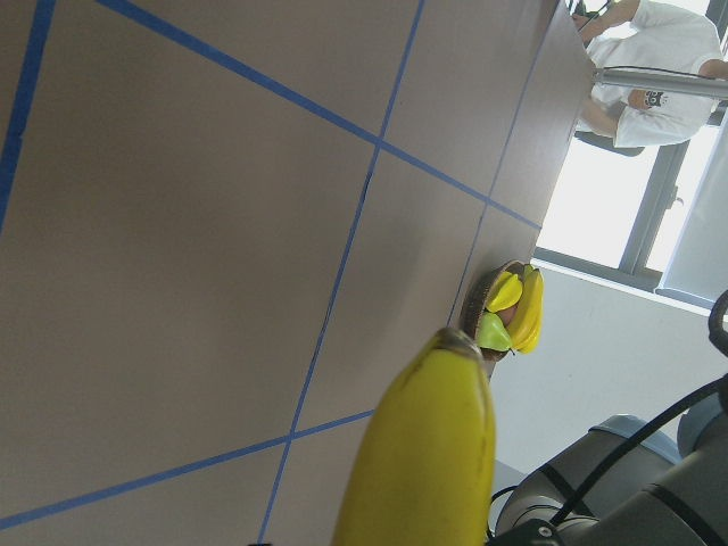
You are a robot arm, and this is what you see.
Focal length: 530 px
- farther one between the spot at pixel [261, 452] and the spot at pixel [325, 495]: spot at pixel [325, 495]
- the spot at pixel [319, 305] ↔ the spot at pixel [206, 281] distance (centimeters): 18.6
- sensor-to-spot at pixel [399, 46] distance (centimeters): 62.5
- the spot at pixel [117, 42] z distance from camera (centimeters): 36.6
- nearer to lens (the spot at pixel [206, 281] / the spot at pixel [319, 305]): spot at pixel [206, 281]
- the spot at pixel [154, 419] depth value (centimeters): 49.7
- Euclidean the spot at pixel [117, 42]–the spot at pixel [325, 495] (centimeters): 69.4
